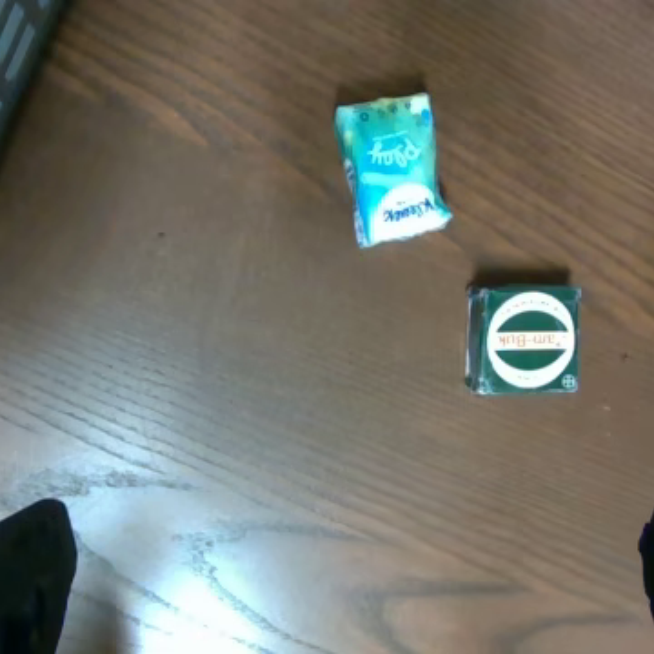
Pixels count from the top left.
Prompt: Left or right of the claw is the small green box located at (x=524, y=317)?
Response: right

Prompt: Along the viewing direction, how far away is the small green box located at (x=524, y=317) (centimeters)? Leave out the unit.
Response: 34.2

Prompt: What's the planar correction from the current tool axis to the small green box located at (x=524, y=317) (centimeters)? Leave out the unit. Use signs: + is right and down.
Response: (10.0, 7.3)

